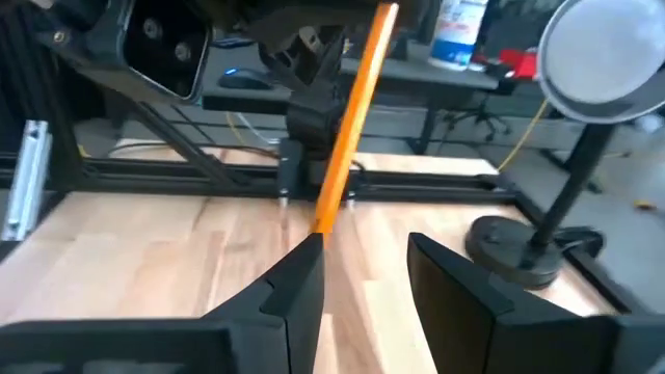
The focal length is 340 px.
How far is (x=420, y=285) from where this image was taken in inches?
3.60

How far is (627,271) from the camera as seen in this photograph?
1.818 meters

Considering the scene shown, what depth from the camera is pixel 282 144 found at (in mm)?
643

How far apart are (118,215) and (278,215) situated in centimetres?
21.4

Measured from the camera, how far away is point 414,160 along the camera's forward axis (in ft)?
2.332

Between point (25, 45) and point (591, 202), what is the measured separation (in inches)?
120.13

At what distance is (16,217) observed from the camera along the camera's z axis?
398 mm

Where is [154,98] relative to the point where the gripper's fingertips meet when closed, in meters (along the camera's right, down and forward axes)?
(-0.084, -0.054, 0.024)

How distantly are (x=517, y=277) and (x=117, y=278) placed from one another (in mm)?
474

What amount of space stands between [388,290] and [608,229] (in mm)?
2450

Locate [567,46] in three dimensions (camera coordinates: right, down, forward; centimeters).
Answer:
(21.5, -13.3, 31.3)

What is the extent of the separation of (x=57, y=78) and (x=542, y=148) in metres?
3.764

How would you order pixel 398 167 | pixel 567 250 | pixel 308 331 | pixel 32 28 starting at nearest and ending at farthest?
pixel 308 331 < pixel 32 28 < pixel 567 250 < pixel 398 167

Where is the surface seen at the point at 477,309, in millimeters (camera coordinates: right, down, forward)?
(26, 23, 63)

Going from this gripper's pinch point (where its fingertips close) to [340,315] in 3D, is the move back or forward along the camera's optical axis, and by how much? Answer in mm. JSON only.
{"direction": "forward", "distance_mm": 252}

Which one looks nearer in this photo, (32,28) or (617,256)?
(32,28)

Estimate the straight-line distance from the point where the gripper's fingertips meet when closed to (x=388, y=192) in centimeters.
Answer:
46.1

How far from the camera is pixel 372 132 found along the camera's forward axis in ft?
9.888

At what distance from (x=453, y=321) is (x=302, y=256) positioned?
0.126 feet

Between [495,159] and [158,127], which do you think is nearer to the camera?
[158,127]

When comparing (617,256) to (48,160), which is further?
(617,256)

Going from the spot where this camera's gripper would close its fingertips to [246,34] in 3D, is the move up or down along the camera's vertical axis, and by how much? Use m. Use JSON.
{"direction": "up", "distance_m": 0.083}

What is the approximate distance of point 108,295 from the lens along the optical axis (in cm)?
34.3

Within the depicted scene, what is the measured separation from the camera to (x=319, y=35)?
0.596 ft

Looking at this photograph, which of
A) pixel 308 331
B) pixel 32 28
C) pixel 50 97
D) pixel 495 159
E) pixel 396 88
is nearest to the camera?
pixel 308 331

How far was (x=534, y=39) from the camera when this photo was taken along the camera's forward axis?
2311mm

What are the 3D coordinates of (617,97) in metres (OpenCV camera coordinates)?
(0.245, -0.080, 0.293)
